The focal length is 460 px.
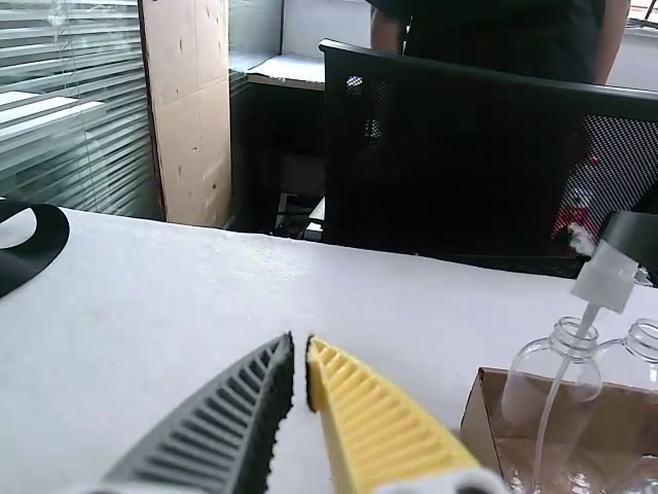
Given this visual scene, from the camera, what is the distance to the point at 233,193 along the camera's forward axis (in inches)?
62.25

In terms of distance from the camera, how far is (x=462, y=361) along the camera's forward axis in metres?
0.378

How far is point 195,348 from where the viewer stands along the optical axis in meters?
0.360

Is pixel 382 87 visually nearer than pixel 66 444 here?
No

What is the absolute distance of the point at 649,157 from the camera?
0.562 metres

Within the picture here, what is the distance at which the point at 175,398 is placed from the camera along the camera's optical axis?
32.0 cm

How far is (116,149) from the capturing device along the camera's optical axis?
0.953 meters

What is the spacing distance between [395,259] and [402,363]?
159 millimetres

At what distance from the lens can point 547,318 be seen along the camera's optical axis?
439mm

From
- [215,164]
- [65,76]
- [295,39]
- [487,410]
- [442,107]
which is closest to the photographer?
[487,410]

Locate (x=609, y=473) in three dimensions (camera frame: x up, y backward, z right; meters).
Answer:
(-0.137, -0.282, 0.170)

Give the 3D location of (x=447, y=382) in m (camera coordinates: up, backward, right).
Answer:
(-0.103, -0.356, 0.090)

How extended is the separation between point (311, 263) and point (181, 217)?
84.6cm

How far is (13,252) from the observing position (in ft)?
1.406

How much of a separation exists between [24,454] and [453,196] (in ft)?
1.780

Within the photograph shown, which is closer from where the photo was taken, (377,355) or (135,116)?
(377,355)

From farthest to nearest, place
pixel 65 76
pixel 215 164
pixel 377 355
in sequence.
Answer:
pixel 215 164
pixel 65 76
pixel 377 355

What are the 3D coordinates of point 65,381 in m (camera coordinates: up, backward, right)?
(-0.091, -0.321, -0.182)

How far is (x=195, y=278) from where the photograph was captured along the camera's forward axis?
43.9 centimetres

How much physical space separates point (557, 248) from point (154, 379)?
22.39 inches

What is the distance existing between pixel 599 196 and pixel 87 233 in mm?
619

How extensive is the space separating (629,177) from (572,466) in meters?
0.441

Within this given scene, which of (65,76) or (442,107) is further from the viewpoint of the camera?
(65,76)
